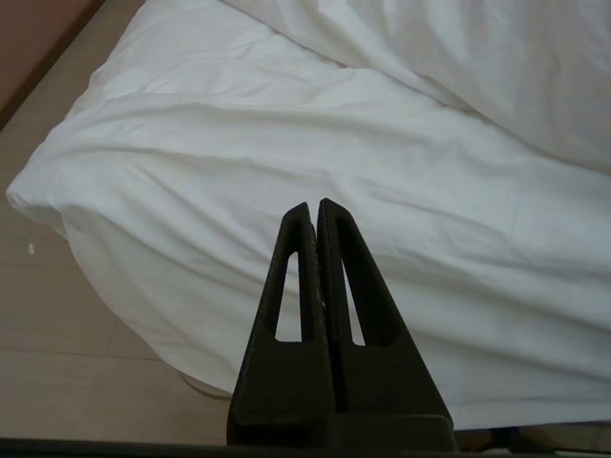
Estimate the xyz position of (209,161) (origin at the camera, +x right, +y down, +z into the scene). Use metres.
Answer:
(-0.076, -0.053, 0.323)

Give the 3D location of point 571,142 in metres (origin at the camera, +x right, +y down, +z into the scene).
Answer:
(0.186, -0.060, 0.302)

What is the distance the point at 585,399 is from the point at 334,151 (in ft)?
1.260

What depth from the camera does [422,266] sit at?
1.055 feet

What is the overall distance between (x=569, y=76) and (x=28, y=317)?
37.76 inches

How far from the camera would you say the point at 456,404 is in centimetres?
43.9

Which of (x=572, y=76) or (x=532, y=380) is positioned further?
(x=532, y=380)

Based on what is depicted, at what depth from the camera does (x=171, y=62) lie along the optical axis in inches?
15.37

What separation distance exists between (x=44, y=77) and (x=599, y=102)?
1593mm

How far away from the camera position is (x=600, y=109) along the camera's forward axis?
275 millimetres

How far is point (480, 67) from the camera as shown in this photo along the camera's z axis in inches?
12.65

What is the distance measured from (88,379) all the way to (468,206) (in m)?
0.741

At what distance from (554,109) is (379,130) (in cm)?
11.9

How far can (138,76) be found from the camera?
380mm

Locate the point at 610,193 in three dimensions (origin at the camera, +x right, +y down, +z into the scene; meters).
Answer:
(0.219, -0.025, 0.312)

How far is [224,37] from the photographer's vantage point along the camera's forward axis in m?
0.429

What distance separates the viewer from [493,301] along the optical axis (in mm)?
351

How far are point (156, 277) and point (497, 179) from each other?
289 mm

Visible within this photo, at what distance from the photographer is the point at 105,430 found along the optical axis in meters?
0.688

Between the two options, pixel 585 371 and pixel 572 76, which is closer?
pixel 572 76
